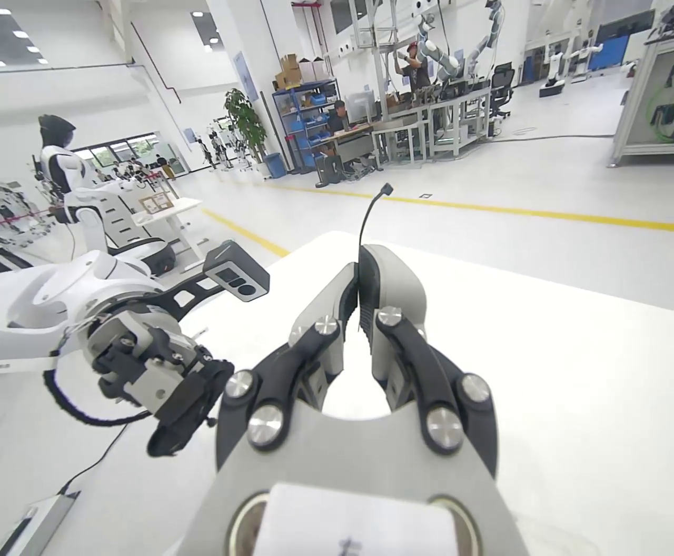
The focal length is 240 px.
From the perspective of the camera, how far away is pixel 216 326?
578 millimetres

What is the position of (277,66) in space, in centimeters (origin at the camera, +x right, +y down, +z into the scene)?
(-140.6, -342.8, 414.9)

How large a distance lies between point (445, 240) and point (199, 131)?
688.8 cm

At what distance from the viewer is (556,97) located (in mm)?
4843

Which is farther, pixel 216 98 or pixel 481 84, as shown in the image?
pixel 216 98

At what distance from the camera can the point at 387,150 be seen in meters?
4.128

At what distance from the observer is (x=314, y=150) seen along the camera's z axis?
4230mm

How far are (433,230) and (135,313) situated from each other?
6.905 feet

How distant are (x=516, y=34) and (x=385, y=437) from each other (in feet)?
23.549

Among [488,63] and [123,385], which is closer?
[123,385]

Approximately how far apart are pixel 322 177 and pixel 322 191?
381mm

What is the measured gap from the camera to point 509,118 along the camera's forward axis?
4550 mm

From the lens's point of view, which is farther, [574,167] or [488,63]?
[488,63]

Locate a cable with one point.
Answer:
(95, 464)

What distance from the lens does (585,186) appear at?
2089 millimetres

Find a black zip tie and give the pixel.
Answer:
(368, 214)

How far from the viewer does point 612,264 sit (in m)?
1.354

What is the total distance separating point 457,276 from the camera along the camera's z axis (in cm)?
53.6

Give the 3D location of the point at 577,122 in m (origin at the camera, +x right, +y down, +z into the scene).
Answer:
(3.278, -2.048, 3.497)
